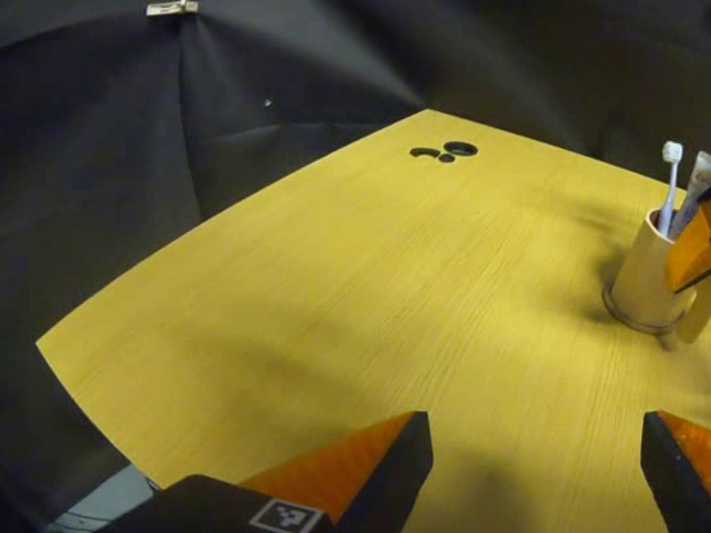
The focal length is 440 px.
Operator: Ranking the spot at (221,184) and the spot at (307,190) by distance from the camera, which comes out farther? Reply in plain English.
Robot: The more distant is the spot at (221,184).
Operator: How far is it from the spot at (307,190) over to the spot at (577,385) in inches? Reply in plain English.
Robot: That's roughly 15.3 inches.
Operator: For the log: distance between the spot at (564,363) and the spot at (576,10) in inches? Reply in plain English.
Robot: Roughly 21.6 inches in a straight line.
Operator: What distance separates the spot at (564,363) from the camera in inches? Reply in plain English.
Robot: The camera is 12.0 inches from the spot at (564,363).
